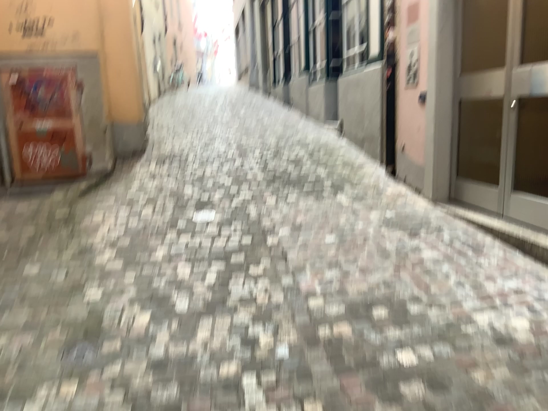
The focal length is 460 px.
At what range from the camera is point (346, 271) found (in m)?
2.92

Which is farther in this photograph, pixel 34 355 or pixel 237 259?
pixel 237 259

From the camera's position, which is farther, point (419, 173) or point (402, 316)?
point (419, 173)

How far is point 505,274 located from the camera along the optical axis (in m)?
2.79

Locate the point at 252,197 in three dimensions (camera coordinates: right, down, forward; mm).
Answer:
(-165, -86, 4500)

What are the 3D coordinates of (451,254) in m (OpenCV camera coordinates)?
(1.24, 0.33, 3.11)

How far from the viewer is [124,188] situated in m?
4.88

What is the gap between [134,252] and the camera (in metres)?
3.26

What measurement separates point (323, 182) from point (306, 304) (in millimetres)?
2550

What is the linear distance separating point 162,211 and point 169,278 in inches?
53.1

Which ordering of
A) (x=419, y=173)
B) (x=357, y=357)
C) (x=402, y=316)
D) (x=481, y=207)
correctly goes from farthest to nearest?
(x=419, y=173) → (x=481, y=207) → (x=402, y=316) → (x=357, y=357)

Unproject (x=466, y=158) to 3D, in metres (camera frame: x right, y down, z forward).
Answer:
(1.96, -0.47, 4.54)

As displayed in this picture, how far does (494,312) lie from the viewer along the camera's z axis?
237 centimetres

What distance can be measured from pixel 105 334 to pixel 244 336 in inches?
27.5

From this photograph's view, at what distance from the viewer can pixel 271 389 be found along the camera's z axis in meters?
1.89

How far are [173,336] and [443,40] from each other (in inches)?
128

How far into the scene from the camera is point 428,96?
4043 millimetres

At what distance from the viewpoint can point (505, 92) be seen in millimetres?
3275

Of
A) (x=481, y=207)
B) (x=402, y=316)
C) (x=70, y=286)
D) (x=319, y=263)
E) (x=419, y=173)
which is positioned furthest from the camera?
(x=419, y=173)

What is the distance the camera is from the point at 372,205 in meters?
4.19

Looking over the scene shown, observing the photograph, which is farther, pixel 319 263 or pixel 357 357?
pixel 319 263

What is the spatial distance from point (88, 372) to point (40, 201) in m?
3.00

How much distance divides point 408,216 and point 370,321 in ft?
5.75
